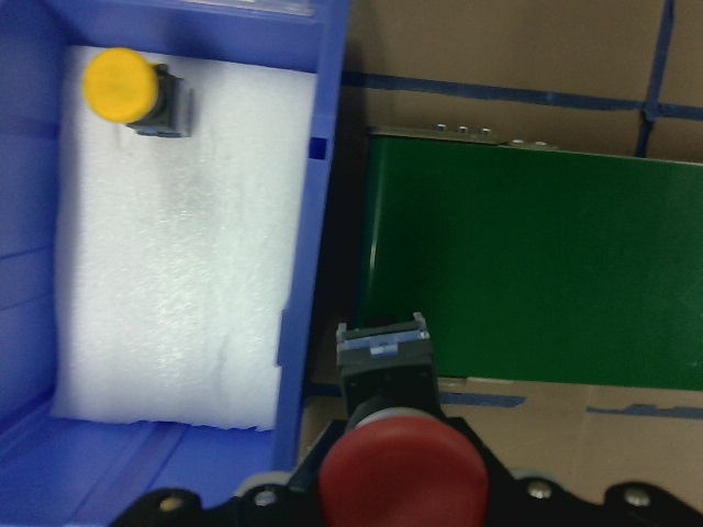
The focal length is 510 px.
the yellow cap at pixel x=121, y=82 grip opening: 0.038 m.
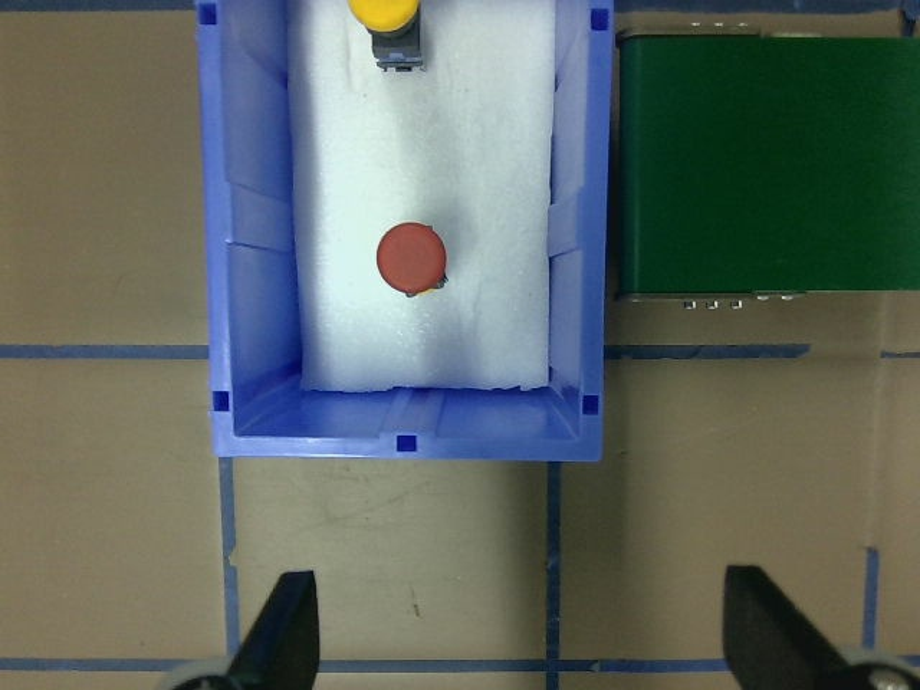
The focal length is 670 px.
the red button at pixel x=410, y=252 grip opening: 0.037 m.
